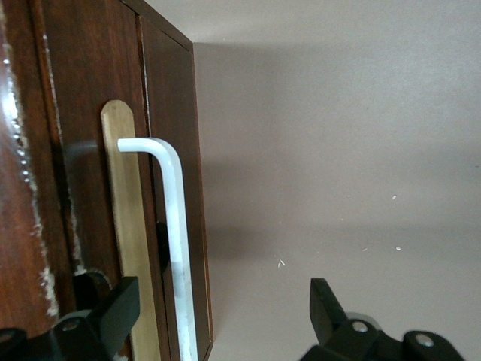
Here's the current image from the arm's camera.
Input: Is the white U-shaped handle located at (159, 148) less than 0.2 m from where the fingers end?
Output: yes
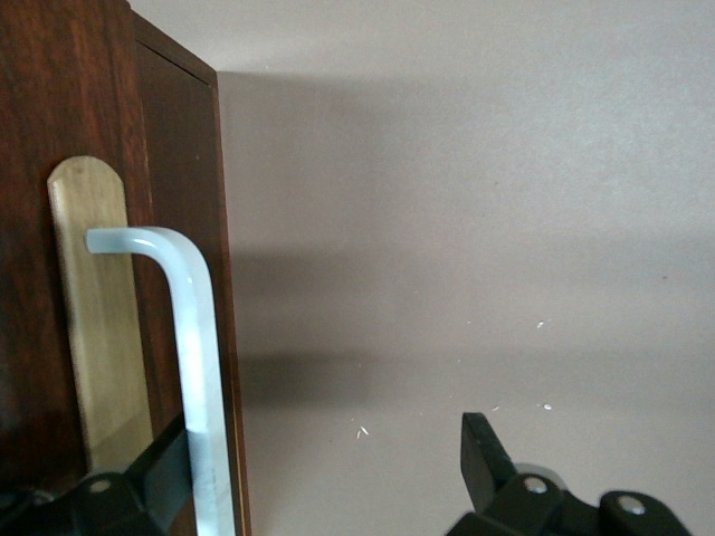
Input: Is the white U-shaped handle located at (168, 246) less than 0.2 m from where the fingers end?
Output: yes
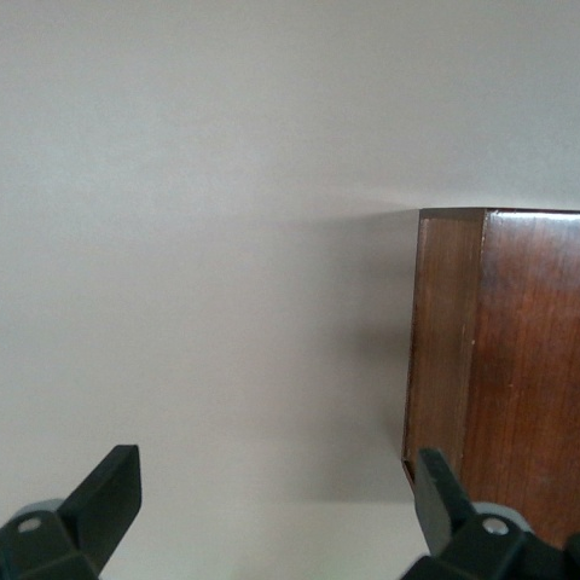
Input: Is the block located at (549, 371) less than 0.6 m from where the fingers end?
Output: yes
